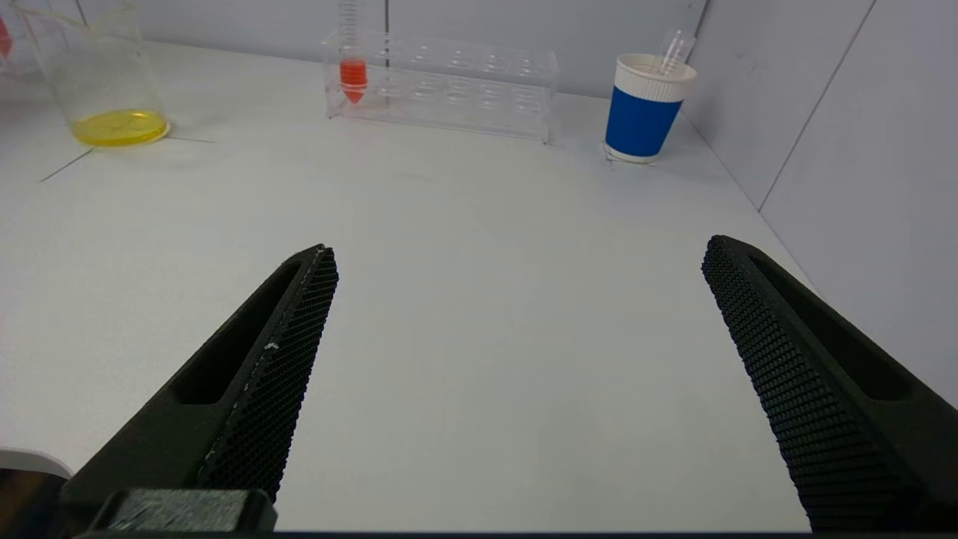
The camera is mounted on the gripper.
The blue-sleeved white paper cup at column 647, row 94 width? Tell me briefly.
Close to 63mm.
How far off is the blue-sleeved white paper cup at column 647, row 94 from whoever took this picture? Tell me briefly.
454mm, roughly.
